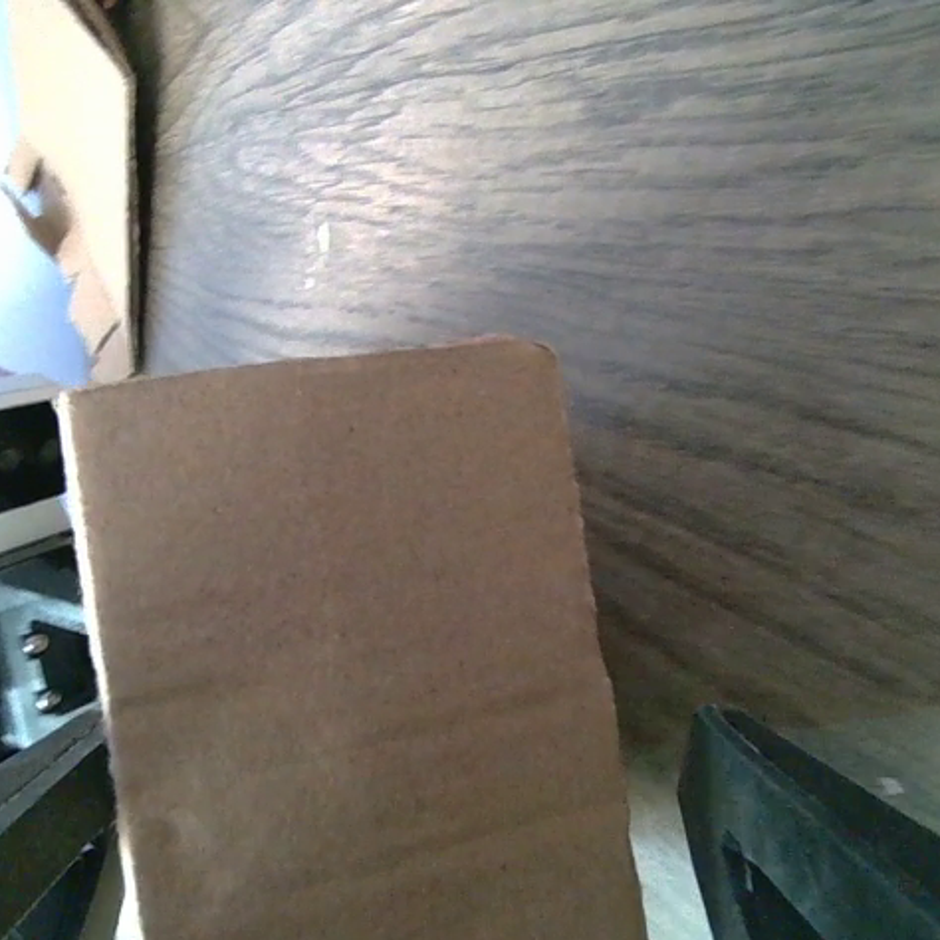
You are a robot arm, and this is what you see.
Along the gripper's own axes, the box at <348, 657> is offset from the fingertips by 1 centimetre left, 2 centimetres up and 1 centimetre back.
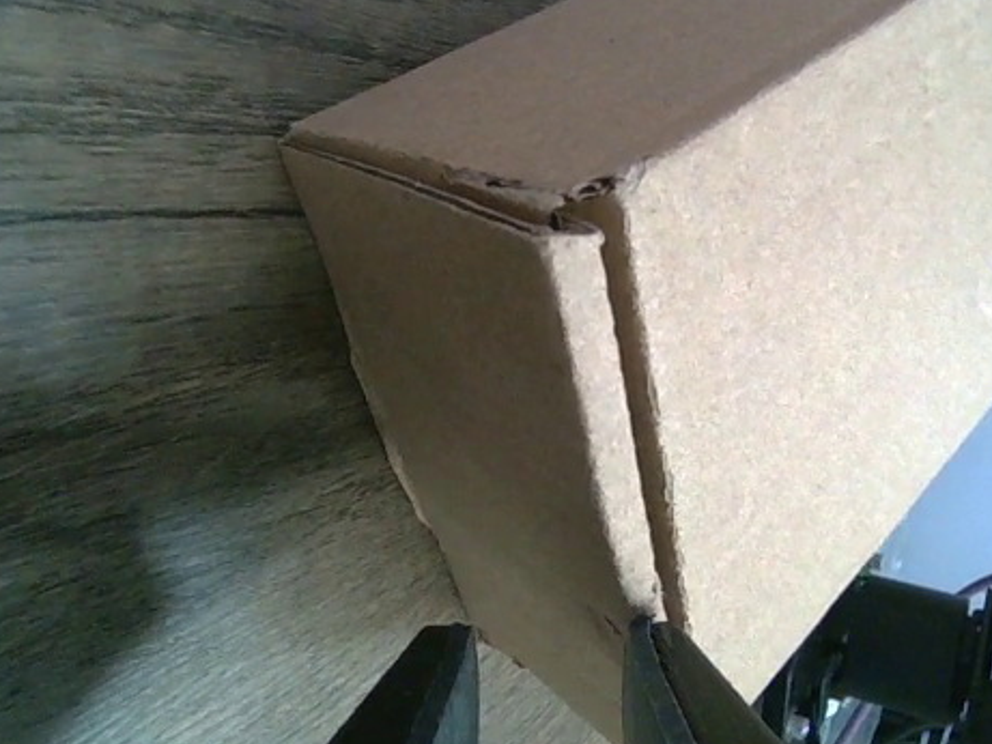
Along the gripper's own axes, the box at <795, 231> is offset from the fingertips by 3 centimetres right, 5 centimetres up and 1 centimetre forward.
